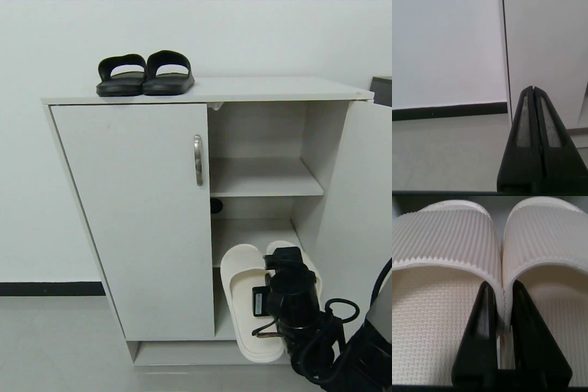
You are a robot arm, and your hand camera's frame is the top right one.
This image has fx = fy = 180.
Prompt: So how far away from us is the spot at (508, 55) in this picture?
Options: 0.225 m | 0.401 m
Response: 0.401 m

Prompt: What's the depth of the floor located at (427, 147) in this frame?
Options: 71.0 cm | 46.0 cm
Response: 71.0 cm

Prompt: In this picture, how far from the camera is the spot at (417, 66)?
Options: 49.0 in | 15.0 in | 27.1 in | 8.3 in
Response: 27.1 in

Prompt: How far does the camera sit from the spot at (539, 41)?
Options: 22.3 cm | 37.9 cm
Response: 37.9 cm

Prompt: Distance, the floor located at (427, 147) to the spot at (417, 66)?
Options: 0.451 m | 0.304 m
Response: 0.304 m

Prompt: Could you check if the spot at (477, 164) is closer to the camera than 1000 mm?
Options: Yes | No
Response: Yes

